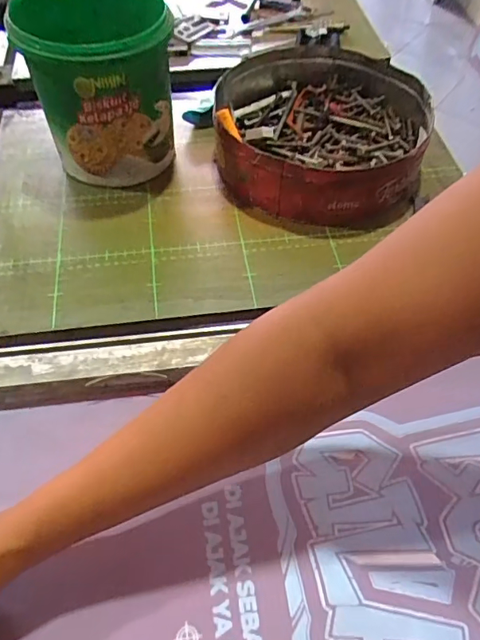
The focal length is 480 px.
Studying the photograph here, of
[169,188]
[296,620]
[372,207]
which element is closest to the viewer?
[296,620]

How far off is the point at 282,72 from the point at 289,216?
0.798 ft

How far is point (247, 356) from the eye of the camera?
27.6cm

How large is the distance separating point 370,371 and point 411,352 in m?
0.03

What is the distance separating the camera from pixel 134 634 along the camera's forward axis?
0.32m

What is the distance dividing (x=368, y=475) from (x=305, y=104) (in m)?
0.51

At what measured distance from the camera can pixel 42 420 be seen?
0.42m

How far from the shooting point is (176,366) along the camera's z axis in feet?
1.40

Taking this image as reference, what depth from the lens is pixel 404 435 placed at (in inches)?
16.07

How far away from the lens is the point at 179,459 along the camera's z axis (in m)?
0.28

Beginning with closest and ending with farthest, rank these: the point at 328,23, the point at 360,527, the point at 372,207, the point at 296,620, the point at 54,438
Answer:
the point at 296,620, the point at 360,527, the point at 54,438, the point at 372,207, the point at 328,23

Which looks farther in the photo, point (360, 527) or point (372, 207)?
point (372, 207)

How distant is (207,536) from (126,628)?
8.2 cm

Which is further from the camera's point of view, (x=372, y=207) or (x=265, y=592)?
(x=372, y=207)

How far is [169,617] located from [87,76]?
497 mm

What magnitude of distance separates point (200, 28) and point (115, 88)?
0.41 m

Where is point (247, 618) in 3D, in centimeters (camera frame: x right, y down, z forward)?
(0.6, 21.2, 32.4)

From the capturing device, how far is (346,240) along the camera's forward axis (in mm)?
560

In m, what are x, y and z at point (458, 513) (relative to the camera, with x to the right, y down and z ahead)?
(0.174, 0.154, 0.365)

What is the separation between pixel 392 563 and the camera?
34.4 cm

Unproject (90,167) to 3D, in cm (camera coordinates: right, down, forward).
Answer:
(-17.8, -17.9, 60.0)

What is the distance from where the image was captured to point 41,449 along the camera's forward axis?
0.40 meters

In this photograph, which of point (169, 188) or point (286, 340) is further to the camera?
point (169, 188)
